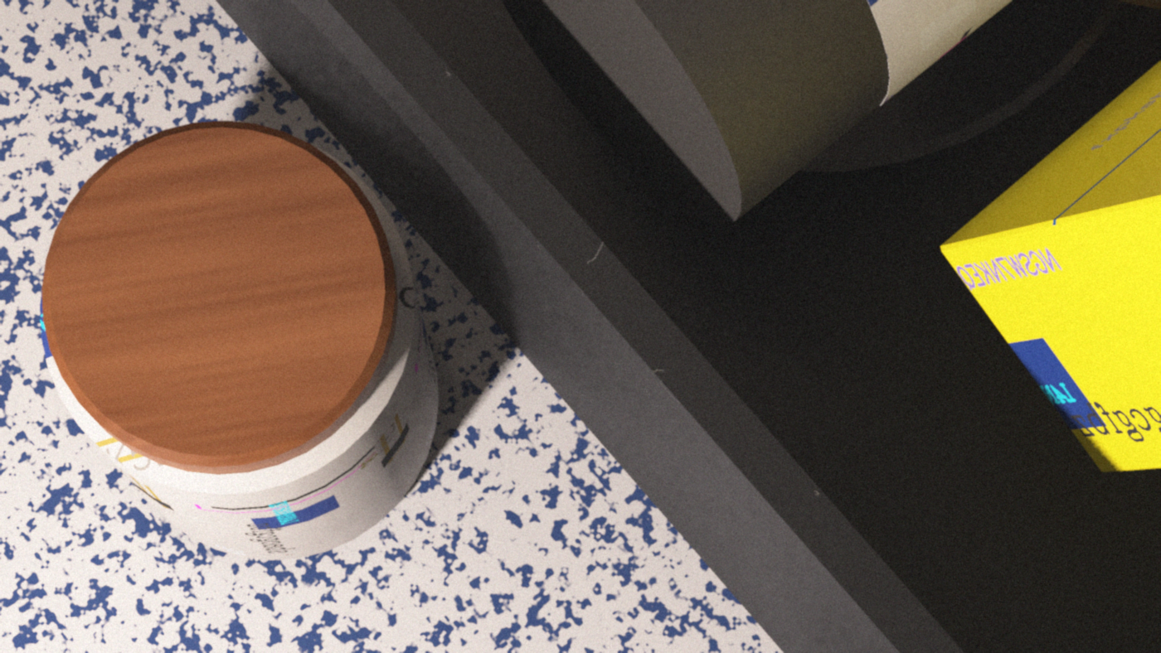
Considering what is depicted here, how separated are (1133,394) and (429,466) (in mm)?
227

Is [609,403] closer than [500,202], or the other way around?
[500,202]

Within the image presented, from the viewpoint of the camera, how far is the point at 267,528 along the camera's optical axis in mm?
791

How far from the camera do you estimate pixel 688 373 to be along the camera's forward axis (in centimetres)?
69.1

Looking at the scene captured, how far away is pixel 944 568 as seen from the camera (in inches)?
33.52

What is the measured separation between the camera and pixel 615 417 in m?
0.797

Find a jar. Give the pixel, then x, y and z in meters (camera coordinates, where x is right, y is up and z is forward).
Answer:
[242,338], at (-0.070, -0.003, 0.719)

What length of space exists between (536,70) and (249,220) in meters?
0.168

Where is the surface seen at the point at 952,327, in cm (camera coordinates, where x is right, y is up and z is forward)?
(9.3, 0.0, 86.3)

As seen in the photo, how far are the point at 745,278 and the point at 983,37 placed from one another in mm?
84

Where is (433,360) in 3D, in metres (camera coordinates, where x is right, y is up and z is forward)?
(-0.036, -0.008, 0.837)

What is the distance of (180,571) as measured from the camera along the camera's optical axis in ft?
2.805

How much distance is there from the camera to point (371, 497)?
811 mm

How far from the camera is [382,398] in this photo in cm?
73.5

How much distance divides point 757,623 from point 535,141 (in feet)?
0.438

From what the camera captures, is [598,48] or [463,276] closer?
[598,48]

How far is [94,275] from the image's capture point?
0.721 metres

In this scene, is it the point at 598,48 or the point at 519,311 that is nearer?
the point at 598,48
